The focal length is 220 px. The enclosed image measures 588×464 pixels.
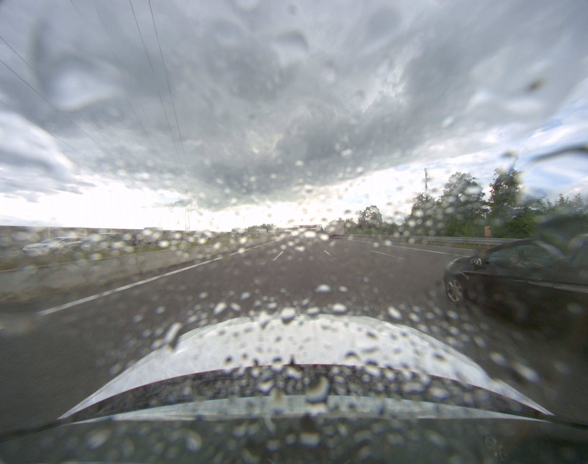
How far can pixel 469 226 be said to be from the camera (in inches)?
1098

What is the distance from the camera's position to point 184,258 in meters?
12.2

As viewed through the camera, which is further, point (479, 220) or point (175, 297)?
point (479, 220)

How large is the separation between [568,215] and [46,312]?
90.5ft

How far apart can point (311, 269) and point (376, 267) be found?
2.76 metres

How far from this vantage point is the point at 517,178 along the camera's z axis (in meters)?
30.5

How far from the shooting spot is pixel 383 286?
19.5ft

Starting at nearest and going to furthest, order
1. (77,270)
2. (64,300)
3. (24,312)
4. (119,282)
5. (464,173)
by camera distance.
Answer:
(24,312)
(64,300)
(77,270)
(119,282)
(464,173)

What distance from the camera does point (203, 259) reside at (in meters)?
13.4

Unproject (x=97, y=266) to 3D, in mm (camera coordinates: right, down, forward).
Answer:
(-6453, 1126, 7079)

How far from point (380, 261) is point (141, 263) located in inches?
424

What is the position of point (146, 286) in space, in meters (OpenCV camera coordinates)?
(-4.50, 1.65, 6.54)

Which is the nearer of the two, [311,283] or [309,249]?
[311,283]

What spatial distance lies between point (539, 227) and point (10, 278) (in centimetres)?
2842

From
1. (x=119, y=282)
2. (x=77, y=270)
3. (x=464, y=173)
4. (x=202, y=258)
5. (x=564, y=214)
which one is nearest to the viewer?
(x=77, y=270)

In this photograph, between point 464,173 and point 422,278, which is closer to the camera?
point 422,278

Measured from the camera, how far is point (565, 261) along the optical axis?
2724mm

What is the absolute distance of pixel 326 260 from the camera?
38.0ft

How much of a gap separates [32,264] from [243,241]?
18.4 m

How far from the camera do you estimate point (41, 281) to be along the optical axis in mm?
5537

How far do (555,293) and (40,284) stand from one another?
395 inches

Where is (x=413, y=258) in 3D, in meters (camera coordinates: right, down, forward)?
(6.24, 1.50, 11.93)

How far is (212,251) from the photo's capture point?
629 inches
